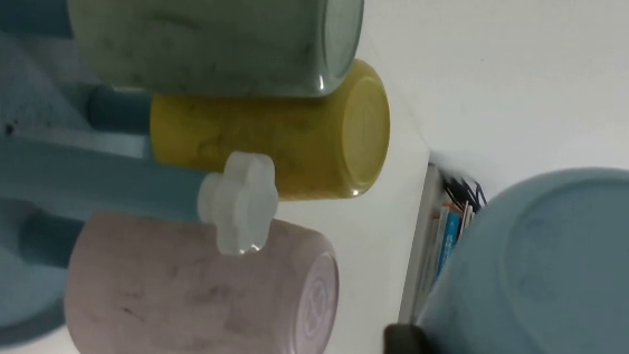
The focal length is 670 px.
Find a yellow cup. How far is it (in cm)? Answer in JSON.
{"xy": [327, 144], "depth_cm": 26.0}
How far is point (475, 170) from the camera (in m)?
1.06
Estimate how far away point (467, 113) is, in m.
0.85
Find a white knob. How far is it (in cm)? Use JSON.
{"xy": [238, 200], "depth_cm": 19.5}
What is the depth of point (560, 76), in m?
0.69
